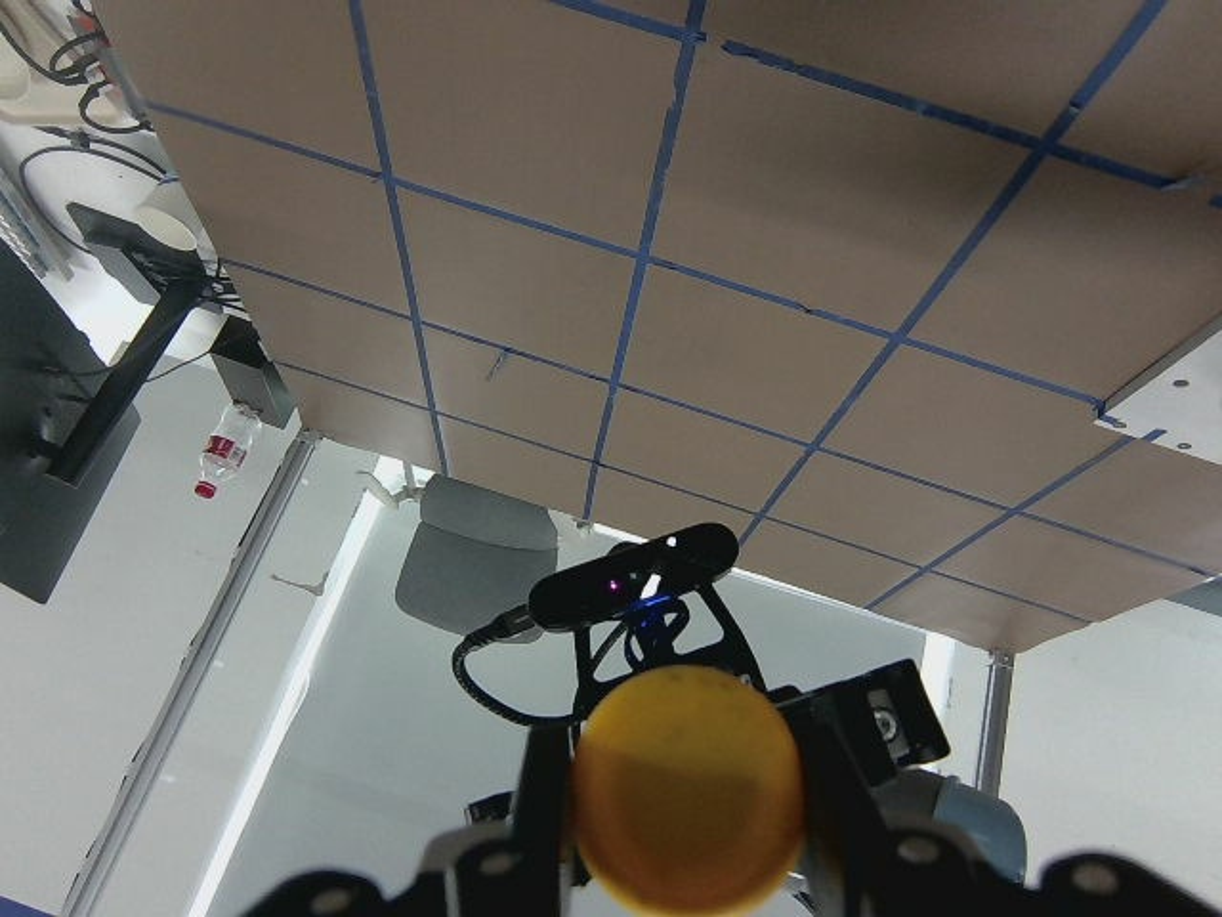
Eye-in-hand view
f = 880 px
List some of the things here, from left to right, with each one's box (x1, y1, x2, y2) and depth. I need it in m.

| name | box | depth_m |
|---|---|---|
| black computer monitor | [0, 245, 139, 604] | 1.117 |
| clear plastic bottle | [195, 403, 262, 499] | 1.448 |

